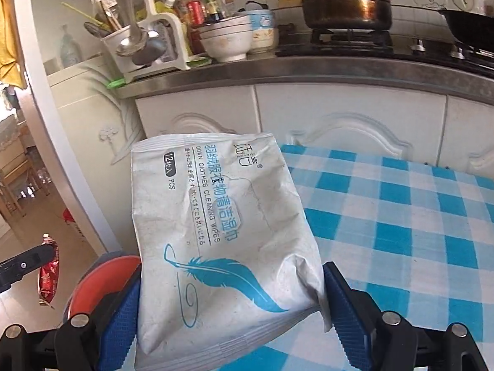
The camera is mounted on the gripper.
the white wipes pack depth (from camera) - 101 mm.
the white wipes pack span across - 75 mm.
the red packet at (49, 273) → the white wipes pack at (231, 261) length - 220 mm.
